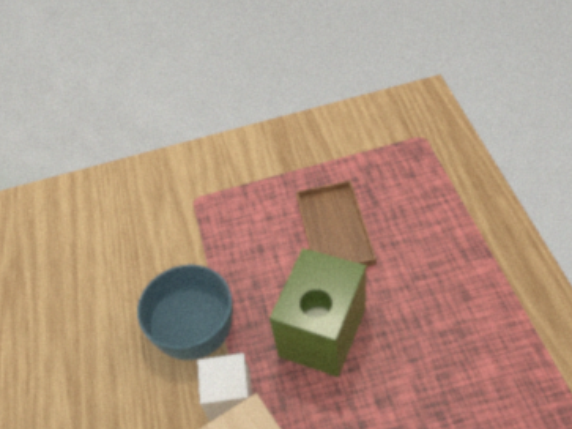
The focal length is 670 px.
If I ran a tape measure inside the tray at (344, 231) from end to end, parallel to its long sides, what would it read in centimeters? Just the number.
9
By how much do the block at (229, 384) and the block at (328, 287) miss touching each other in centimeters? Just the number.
3
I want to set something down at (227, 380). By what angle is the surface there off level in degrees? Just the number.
0
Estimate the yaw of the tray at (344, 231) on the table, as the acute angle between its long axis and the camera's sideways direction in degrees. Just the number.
80
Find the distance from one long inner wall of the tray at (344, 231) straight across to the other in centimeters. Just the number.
5
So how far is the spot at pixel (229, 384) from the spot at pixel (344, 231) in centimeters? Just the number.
19
